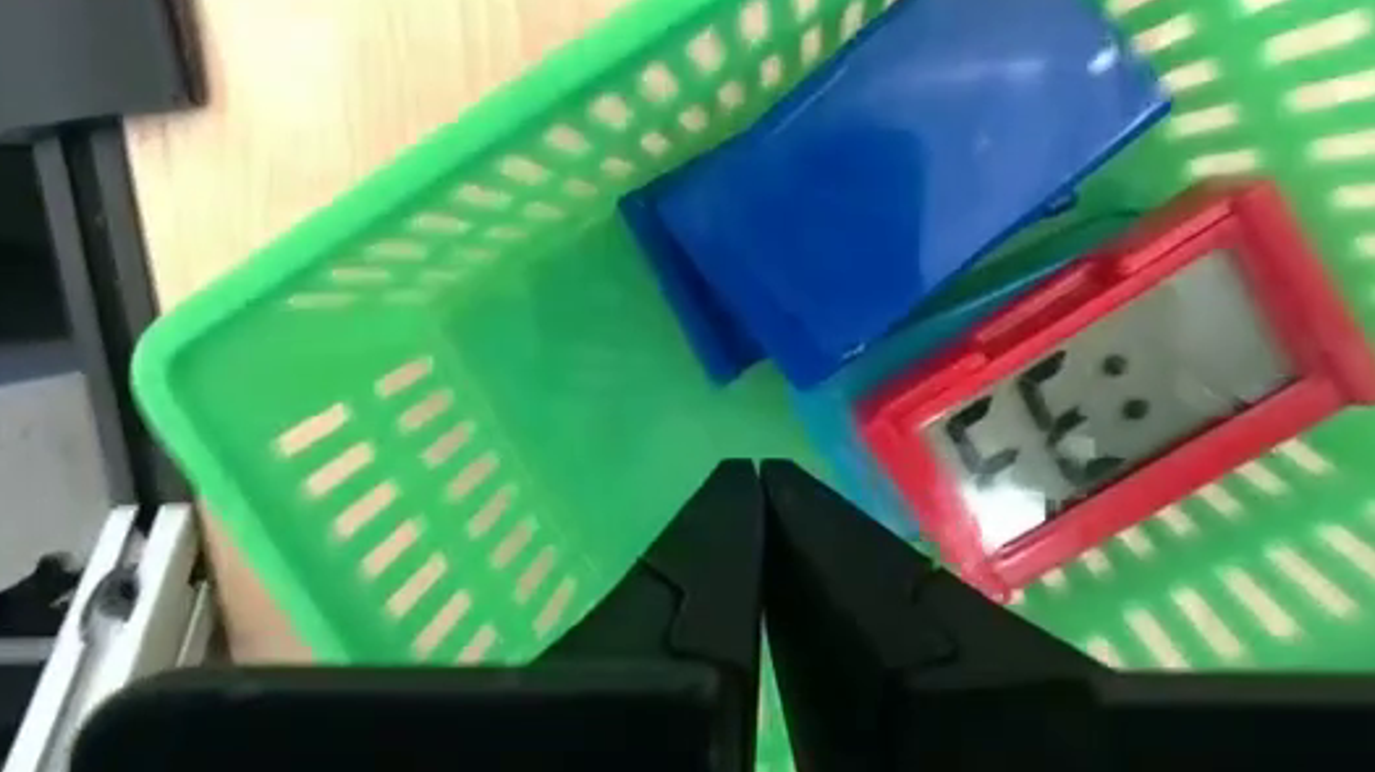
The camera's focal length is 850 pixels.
(1) Out of the green tray at (354, 320) and the blue flat block at (904, 134), which is closer in?
A) the green tray B) the blue flat block
Solution: B
(2) Planning a pinch grasp: is the blue flat block at (904, 134) narrower than the 70 mm finger gap?
A) Yes B) No
Solution: A
(3) Roughly how far is the blue flat block at (904, 134) from the red-framed little clock at (1117, 406) in the actual scene?
A) 116 mm B) 73 mm C) 29 mm D) 46 mm
Solution: D
(4) How long is the blue flat block at (904, 134) from one end to the other?
A) 20 mm B) 37 mm C) 11 mm D) 69 mm
Solution: D
